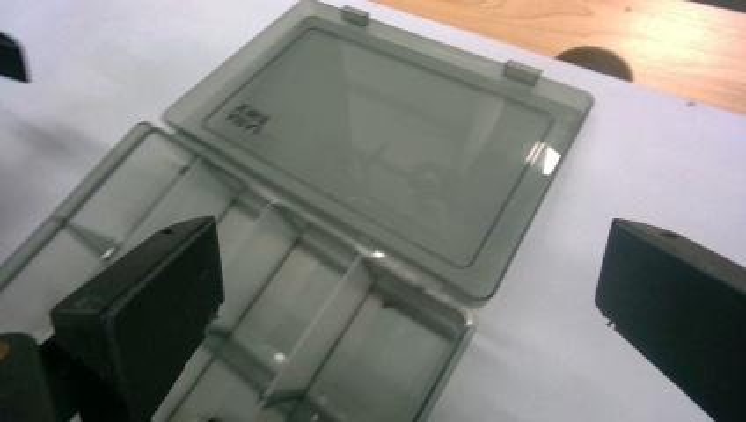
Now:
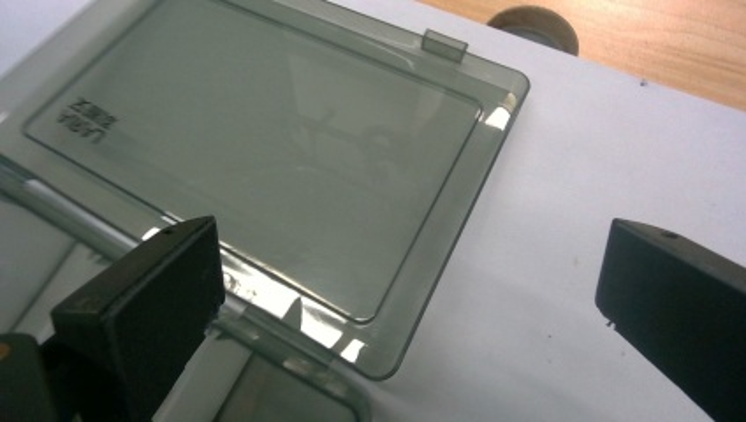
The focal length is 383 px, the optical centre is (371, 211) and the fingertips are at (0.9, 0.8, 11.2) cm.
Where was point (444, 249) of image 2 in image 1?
[521, 225]
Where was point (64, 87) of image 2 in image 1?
[231, 95]
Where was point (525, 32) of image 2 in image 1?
[585, 67]
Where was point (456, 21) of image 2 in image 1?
[529, 56]
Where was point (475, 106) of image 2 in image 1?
[546, 118]
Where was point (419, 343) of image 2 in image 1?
[505, 294]
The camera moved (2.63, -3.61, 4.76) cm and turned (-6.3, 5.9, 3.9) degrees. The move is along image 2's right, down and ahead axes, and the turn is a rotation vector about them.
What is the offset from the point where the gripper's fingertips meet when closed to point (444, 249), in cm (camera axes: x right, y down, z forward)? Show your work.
Same point in image 1: (521, 225)
Lens distortion: small
With the camera's turn undone = (521, 225) rotated by (6.3, -5.9, -3.9) degrees = (477, 174)
Disparity in y = 174 - 249 = -75 px
Pixels from centre = 174 - 211 = -37 px
Depth = (focal length * move down - pixels from centre * move ahead) / disparity = (383 * (-3.61) - (-37) * 4.76) / (-75) = (-1382.63 - (-176.12)) / (-75) = -1206.51 / (-75) = 16.1 cm
Right of the camera = (x - centre x) * depth / focal length = (444 - 371) * 16.1 / 383 = 3.1 cm
Down from the camera = (y - centre y) * depth / focal length = (249 - 211) * 16.1 / 383 = 1.6 cm
Offset = (right, down, depth) - fingertips = (3.1, 1.6, 16.1) - (0.9, 0.8, 11.2) = (2.2, 0.8, 4.9) cm
Would the fingertips close on that exact spot? no
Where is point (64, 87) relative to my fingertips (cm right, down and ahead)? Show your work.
Same point in image 1: (231, 95)
Lens distortion: small
With the camera's turn undone = (231, 95) rotated by (6.3, -5.9, -3.9) degrees = (168, 53)
Disparity in x = 168 - 64 = 104 px
Pixels from centre = 168 - 371 = -203 px
Depth = (focal length * move right - pixels from centre * move ahead) / disparity = (383 * 2.63 - (-203) * 4.76) / 104 = (1007.29 - (-966.28)) / 104 = 1973.57 / 104 = 19.0 cm
Right of the camera ≈ -15.4 cm
Down from the camera ≈ -6.3 cm
Offset = (right, down, depth) - fingertips = (-15.4, -6.3, 19.0) - (0.9, 0.8, 11.2) = (-16.3, -7.1, 7.8) cm
Would the fingertips close on that exact spot? no
